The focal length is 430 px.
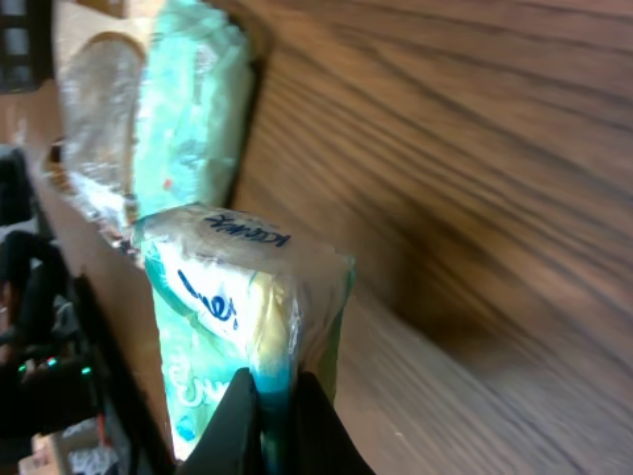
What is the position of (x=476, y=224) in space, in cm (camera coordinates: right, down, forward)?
(4.4, -0.3, 12.0)

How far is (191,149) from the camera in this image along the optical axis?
192 millimetres

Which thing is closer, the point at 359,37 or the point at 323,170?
the point at 359,37

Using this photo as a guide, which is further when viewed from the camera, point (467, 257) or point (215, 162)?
point (215, 162)

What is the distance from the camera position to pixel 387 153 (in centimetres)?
13.8

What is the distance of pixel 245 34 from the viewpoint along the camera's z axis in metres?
0.186

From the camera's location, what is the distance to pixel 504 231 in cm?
11.4

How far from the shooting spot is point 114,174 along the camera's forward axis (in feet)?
0.879

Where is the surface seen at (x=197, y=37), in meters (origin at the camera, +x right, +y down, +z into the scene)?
(-0.052, -0.087, 0.181)

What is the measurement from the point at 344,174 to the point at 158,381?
11.59 inches

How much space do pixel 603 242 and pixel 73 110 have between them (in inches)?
11.63

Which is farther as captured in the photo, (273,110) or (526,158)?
(273,110)

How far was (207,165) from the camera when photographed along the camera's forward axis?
192 millimetres

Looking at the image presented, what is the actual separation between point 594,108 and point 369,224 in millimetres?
72

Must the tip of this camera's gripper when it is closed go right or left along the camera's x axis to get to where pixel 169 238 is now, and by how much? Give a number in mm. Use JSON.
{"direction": "left", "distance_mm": 30}

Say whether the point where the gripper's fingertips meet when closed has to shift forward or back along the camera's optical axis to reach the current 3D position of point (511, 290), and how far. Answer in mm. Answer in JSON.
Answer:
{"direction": "forward", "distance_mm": 21}

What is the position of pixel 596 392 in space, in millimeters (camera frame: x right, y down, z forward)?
(65, 36, 104)

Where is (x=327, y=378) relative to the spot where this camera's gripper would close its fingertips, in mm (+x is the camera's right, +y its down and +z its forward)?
(9, 0, 9)

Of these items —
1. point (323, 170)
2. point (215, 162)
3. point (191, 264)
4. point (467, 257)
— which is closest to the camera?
point (191, 264)

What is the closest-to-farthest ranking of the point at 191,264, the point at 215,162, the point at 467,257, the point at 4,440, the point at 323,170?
the point at 191,264
the point at 467,257
the point at 323,170
the point at 215,162
the point at 4,440

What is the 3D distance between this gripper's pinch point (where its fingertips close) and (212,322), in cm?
2.3

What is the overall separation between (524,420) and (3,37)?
430 millimetres

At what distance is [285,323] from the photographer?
0.274 feet

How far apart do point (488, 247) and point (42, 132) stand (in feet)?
2.249

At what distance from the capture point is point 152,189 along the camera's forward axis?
0.227m

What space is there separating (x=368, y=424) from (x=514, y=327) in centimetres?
7.7

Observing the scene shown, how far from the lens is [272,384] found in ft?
0.271
